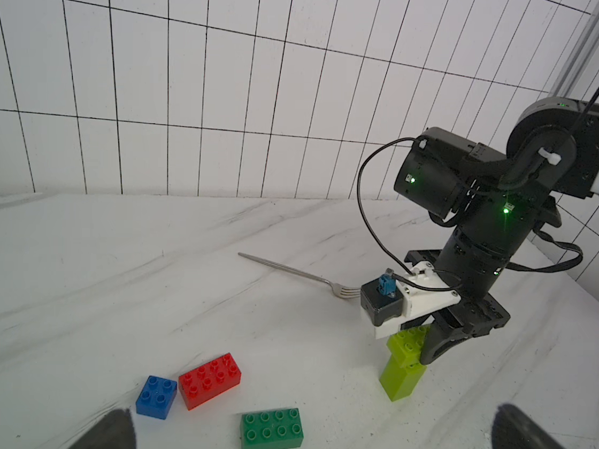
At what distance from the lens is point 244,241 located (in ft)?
1.993

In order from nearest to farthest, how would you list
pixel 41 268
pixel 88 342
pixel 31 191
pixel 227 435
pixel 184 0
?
1. pixel 227 435
2. pixel 88 342
3. pixel 41 268
4. pixel 184 0
5. pixel 31 191

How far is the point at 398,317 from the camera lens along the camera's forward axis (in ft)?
1.124

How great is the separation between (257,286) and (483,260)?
12.32 inches

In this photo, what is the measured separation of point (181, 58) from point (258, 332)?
424 mm

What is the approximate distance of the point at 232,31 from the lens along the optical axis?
583mm

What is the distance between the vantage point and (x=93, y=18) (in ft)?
1.710

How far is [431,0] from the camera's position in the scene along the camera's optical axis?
0.651m

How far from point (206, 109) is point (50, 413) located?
1.538 ft

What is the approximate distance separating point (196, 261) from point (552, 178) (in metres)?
0.453

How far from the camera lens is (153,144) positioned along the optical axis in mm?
650

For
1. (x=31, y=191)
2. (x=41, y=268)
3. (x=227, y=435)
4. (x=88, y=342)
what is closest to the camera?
(x=227, y=435)

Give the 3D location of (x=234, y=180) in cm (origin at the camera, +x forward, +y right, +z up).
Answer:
(73.9, -13.1, 8.5)

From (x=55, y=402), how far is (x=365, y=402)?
333 millimetres

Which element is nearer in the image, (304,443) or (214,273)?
(304,443)

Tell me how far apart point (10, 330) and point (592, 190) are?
0.577 meters

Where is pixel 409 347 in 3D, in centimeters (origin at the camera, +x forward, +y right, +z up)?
(41.0, 12.5, -13.1)

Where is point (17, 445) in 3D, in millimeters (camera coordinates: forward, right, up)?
(331, -254, -186)

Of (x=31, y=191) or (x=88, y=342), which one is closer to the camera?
(x=88, y=342)

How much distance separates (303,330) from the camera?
0.500m

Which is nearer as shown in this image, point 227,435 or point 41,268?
point 227,435

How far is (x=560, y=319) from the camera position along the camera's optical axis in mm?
650

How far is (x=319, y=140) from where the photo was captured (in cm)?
74.3
